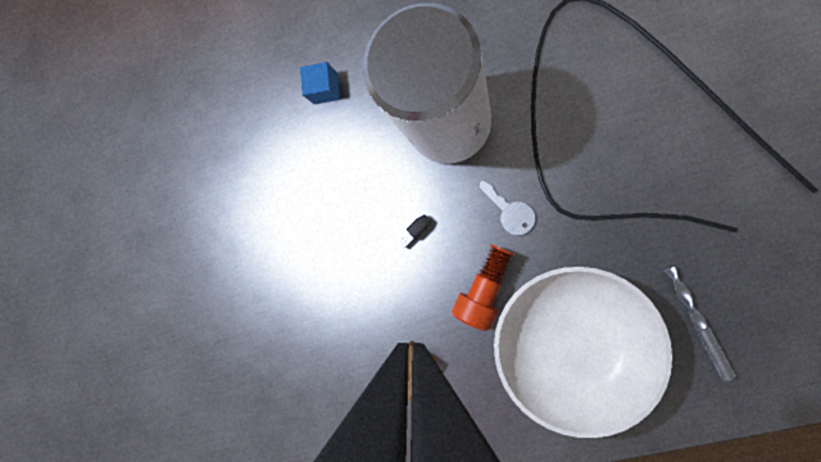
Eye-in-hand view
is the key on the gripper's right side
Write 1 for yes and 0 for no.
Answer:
1
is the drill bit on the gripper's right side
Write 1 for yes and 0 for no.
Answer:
1
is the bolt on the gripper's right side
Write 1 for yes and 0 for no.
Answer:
1
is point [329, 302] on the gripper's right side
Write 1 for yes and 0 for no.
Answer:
0
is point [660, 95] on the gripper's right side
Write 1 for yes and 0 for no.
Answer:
1
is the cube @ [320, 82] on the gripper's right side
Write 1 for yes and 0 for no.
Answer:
0
